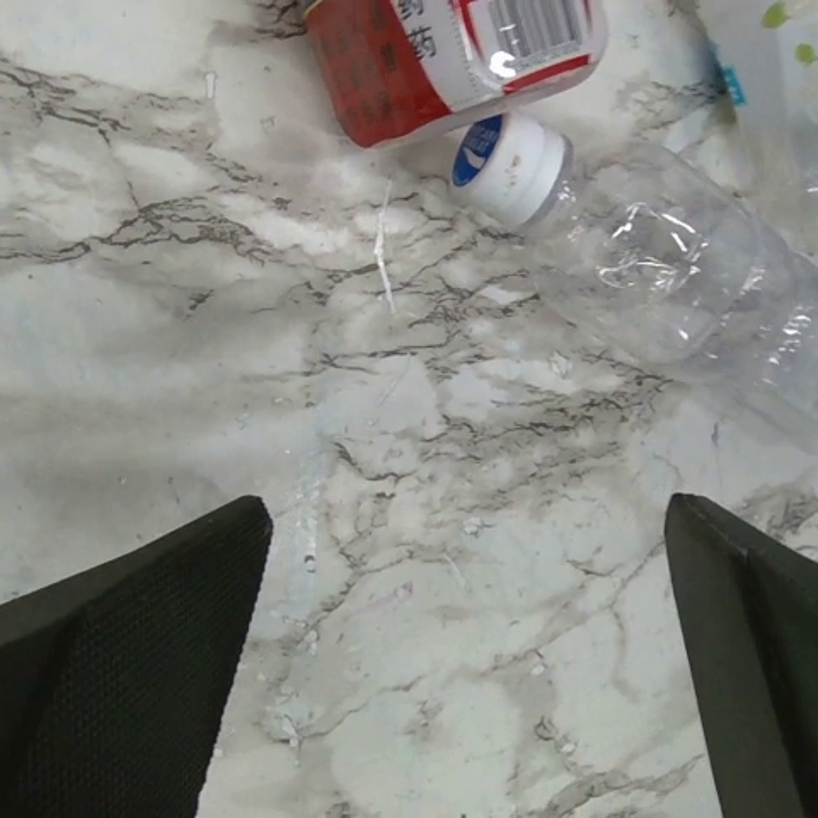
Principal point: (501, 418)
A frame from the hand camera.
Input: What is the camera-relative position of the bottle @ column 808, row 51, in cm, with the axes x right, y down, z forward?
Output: (10.7, -12.8, 25.6)
